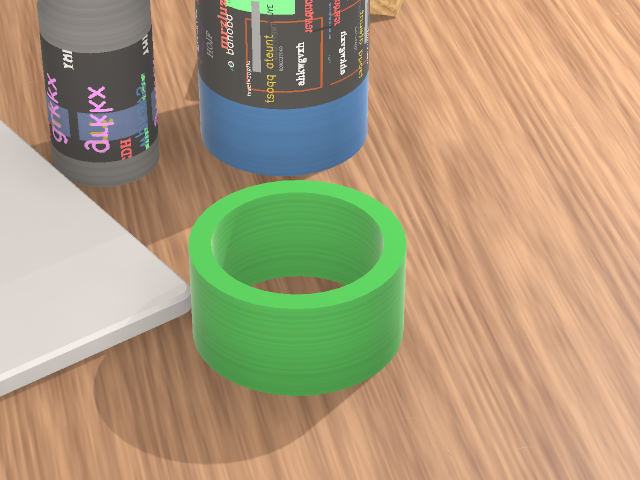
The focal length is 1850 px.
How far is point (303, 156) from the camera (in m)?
0.93
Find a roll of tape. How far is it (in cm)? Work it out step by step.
Position in the image: (297, 325)
Edge pixels: (190, 288), (404, 288)
Size in the image = 404 − 190 = 214 px
Physical size ≈ 9.3 cm
Depth = focal length × physical size ÷ size in the image = 1850 × 9.3 ÷ 214 = 80.4 cm
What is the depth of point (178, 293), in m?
0.84
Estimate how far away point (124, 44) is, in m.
0.89
